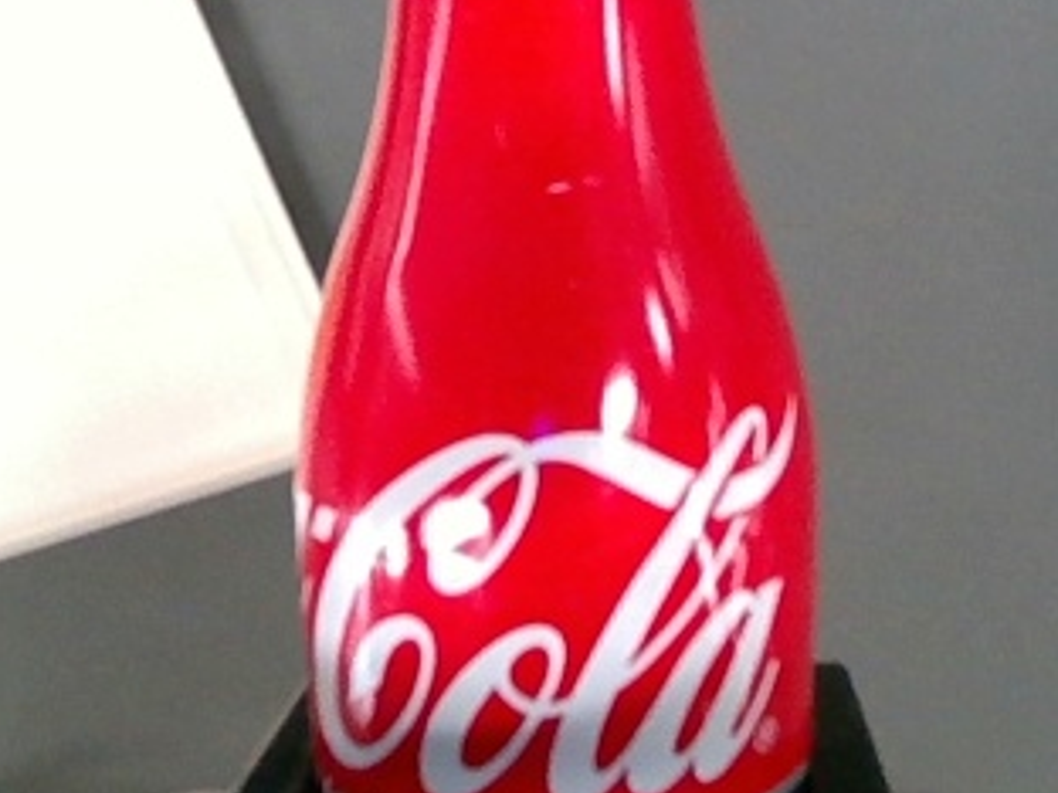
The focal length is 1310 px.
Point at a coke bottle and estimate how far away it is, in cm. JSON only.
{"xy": [557, 415], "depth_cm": 10.3}
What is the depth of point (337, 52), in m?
0.397
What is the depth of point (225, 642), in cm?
45.8
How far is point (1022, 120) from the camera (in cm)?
41.5
